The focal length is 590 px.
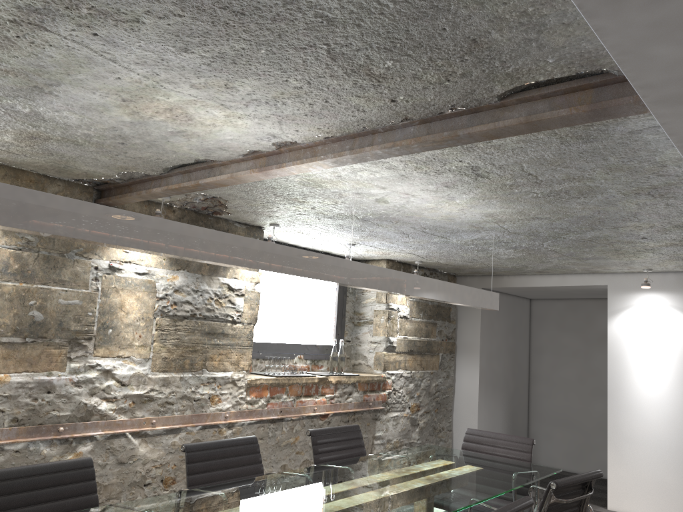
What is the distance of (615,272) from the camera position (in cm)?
554

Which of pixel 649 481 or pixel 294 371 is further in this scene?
pixel 649 481

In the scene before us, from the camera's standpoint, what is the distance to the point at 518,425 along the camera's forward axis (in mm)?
7030

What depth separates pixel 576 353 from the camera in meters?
7.01

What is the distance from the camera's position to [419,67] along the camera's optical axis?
164cm

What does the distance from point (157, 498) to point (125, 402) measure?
1.19m

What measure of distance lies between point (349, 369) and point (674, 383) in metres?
2.86

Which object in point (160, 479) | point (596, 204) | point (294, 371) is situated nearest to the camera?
point (596, 204)

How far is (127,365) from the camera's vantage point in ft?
11.4

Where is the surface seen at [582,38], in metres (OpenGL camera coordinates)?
(0.59, 0.53, -1.44)

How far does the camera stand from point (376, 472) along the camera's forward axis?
3076mm

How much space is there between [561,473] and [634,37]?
6.65 m

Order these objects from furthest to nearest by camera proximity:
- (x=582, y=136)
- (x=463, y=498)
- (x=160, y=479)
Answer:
(x=160, y=479)
(x=463, y=498)
(x=582, y=136)

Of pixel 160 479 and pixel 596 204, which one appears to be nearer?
pixel 596 204

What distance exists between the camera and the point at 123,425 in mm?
3393

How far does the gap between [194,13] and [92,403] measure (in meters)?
2.53

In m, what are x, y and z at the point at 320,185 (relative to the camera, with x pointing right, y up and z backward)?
(-0.11, 0.36, -3.00)

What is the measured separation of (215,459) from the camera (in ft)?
9.65

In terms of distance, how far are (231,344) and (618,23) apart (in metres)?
3.38

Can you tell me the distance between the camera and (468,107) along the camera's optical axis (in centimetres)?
190

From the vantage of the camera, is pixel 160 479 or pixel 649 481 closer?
pixel 160 479

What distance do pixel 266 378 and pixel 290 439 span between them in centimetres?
55

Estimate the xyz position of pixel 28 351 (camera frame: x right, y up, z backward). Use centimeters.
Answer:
(-161, -49, -304)
